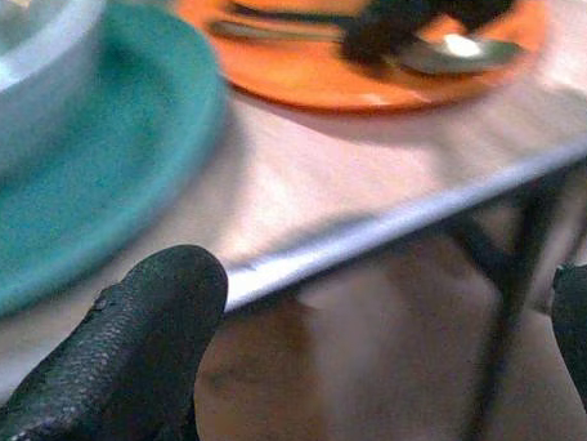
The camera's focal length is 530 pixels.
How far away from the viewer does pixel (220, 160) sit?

Approx. 9.7 in

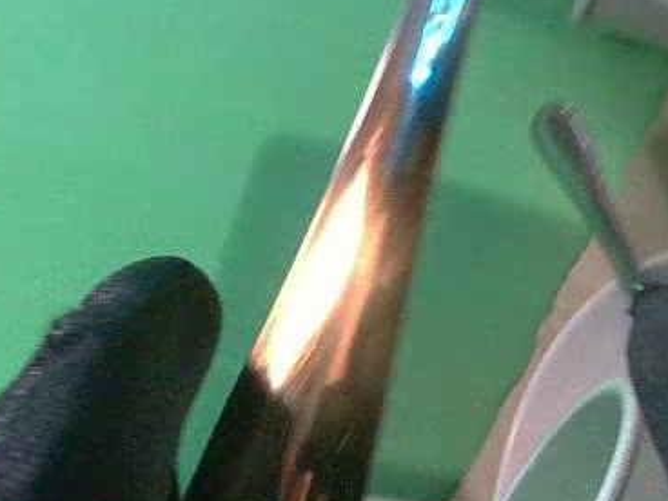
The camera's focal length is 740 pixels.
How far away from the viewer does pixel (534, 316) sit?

Approx. 14.7 in

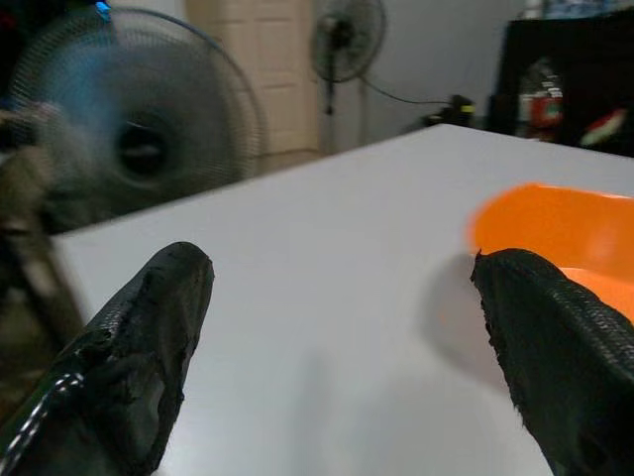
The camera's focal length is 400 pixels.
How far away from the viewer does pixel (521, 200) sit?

Approx. 12.2 in

